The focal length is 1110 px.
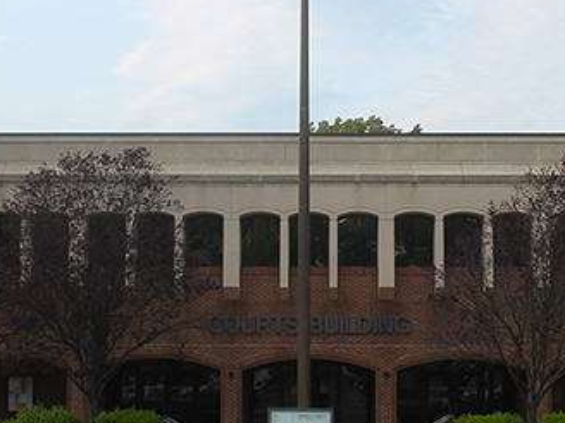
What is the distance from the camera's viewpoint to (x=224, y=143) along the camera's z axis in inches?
1253

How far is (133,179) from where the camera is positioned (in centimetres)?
2674

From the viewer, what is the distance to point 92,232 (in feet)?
85.2

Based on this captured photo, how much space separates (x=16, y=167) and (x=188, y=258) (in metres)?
7.82

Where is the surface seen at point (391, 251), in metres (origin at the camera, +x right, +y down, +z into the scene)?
(3.02, 1.11, 30.69)

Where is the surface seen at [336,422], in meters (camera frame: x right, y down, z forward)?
(1.59, 6.15, 32.81)

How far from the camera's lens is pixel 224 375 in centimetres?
3117

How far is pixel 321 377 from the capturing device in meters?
32.9

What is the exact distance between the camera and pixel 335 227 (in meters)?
30.8

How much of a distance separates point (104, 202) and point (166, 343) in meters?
5.60

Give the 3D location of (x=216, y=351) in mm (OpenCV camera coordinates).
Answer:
(-1846, 3900, 31217)

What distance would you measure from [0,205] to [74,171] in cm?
552

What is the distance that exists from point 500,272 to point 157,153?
10821 mm

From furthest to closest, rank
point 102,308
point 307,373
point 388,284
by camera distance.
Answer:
point 388,284
point 102,308
point 307,373

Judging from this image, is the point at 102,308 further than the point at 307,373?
Yes

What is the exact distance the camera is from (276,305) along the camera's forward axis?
31167 millimetres

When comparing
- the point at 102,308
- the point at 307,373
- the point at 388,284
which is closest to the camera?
the point at 307,373

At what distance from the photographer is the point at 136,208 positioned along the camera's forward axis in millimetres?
26807

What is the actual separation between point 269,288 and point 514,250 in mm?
8118

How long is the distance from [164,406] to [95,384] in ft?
22.6

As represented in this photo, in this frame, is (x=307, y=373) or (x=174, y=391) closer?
(x=307, y=373)

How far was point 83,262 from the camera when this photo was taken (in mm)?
25971
